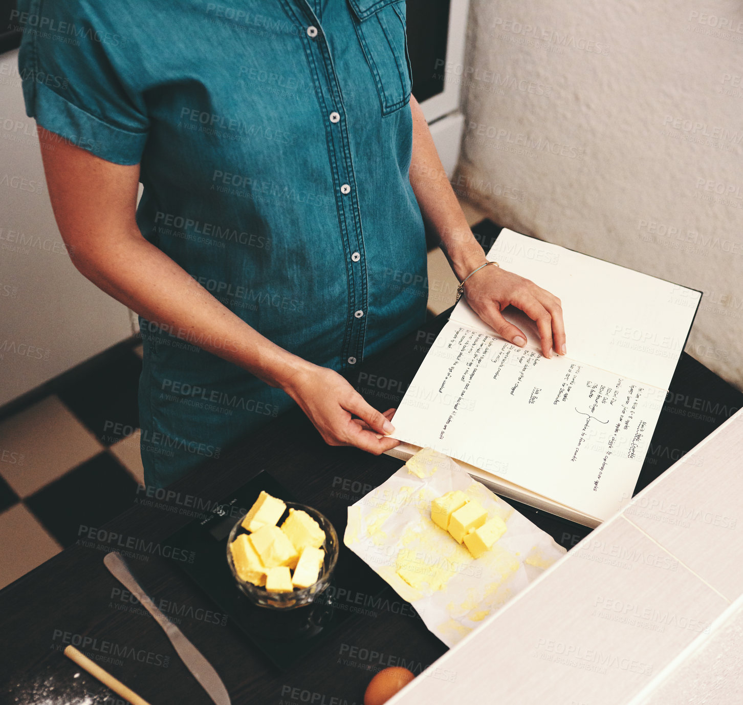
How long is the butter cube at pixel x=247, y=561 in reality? The maximum extent of the butter cube at pixel x=247, y=561 is roughly 4.9 cm.
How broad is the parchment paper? The estimated width of the parchment paper is 18.4 cm.
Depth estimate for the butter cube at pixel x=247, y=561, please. The butter cube at pixel x=247, y=561 has a depth from the camera of 100.5 cm.
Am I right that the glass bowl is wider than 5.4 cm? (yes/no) Yes
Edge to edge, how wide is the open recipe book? The true width of the open recipe book is 37.4 cm.
